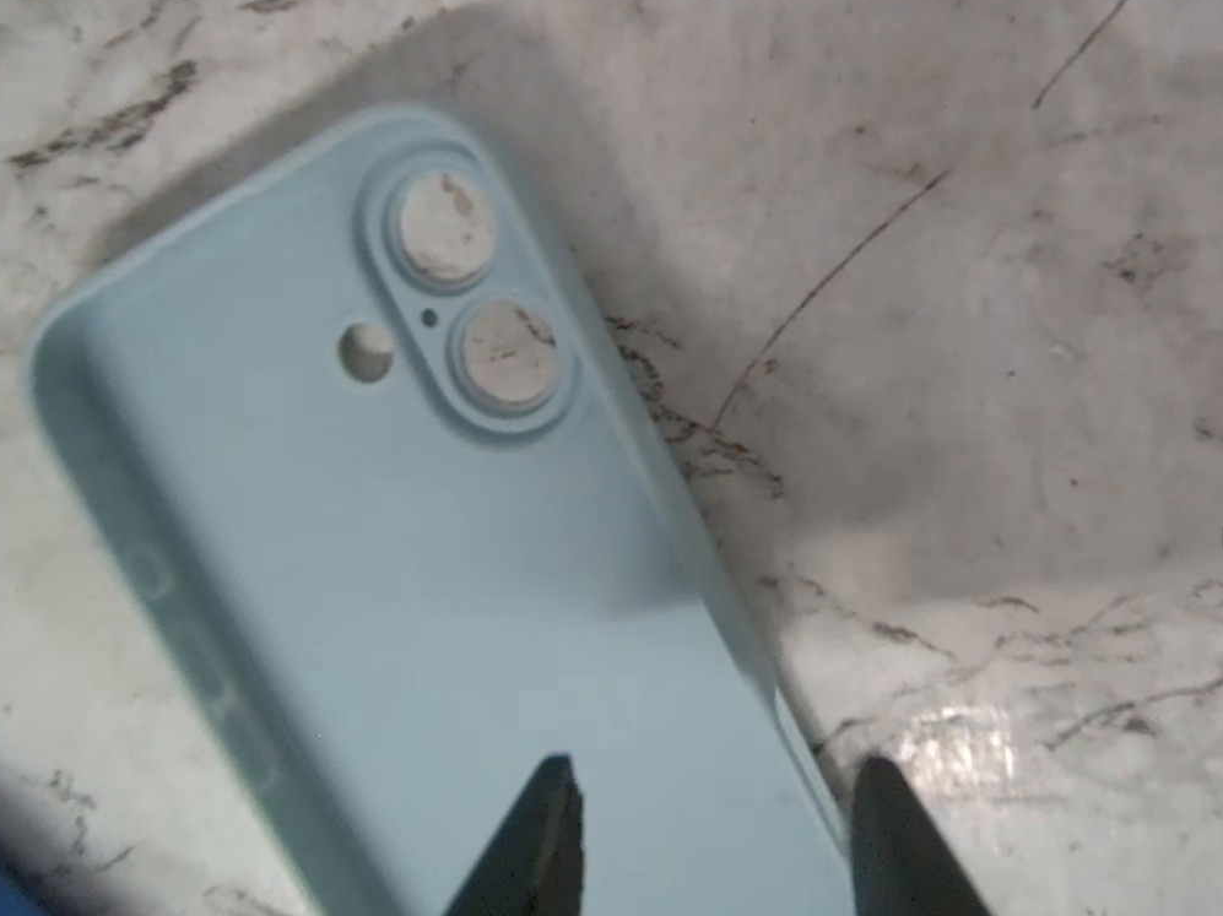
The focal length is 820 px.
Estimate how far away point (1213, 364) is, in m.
0.11
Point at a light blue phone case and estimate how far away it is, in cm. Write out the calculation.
Position in the image: (431, 584)
Edges: (255, 796), (711, 546)
Span in pixels = √((711 − 255)² + (796 − 546)²) = 520 px
Real span ≈ 8.0 cm
Depth = focal length × real span ÷ span in pixels = 820 × 8.0 ÷ 520 = 12.6 cm
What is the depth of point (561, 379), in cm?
11.3
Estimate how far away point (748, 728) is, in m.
0.12
